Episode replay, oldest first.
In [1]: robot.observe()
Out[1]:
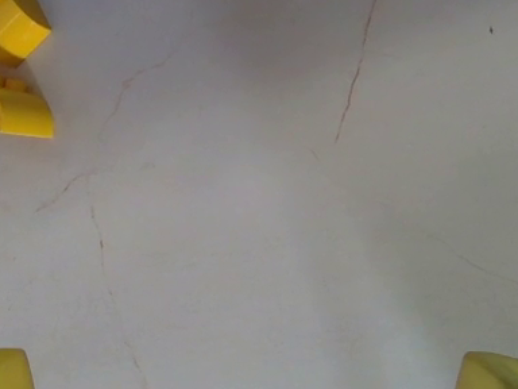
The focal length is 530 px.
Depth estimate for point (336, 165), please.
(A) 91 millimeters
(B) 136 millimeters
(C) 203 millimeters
(C) 203 millimeters
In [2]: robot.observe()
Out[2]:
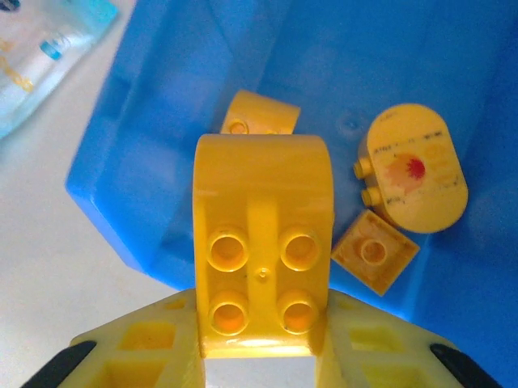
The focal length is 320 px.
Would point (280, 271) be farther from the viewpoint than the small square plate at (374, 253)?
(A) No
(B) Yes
(A) No
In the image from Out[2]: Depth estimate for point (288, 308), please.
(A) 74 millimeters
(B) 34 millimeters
(A) 74 millimeters
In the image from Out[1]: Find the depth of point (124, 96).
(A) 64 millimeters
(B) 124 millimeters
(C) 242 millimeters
(C) 242 millimeters
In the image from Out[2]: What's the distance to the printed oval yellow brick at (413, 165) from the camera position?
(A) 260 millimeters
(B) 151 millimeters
(B) 151 millimeters
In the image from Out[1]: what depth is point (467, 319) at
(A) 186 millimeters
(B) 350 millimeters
(A) 186 millimeters
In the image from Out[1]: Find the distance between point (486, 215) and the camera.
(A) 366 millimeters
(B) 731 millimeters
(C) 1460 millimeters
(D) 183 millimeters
(D) 183 millimeters
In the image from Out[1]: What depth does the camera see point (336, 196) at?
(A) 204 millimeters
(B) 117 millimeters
(A) 204 millimeters
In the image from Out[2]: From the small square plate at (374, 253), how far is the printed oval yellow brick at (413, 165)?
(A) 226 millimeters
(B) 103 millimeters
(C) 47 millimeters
(C) 47 millimeters
